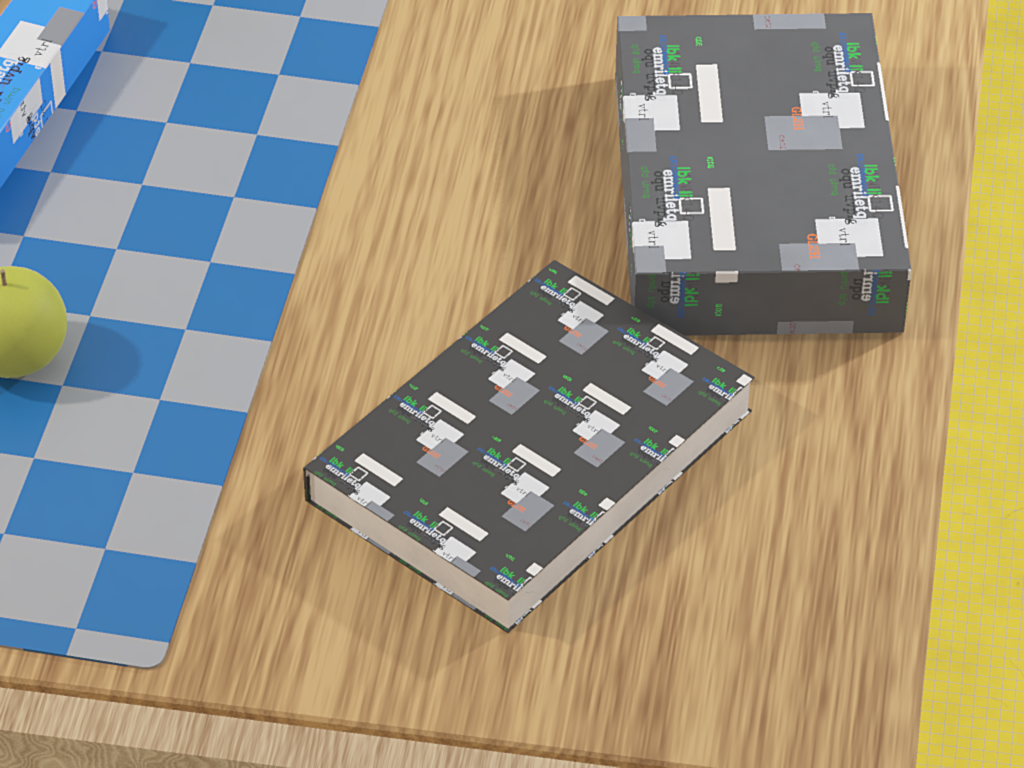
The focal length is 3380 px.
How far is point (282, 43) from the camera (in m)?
2.006
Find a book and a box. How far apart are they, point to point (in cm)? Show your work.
Book: at (528, 443), depth ~ 174.9 cm
Box: at (760, 175), depth ~ 186.0 cm
Offset across the image ~ 19.4 cm
Depth offset = 186.0 - 174.9 = 11.1 cm
Distance = sqrt(offset across the image**2 + depth offset**2) = sqrt(19.4**2 + 11.1**2) = 22.4 cm
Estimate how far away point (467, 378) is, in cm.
178.2
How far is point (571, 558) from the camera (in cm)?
171.5
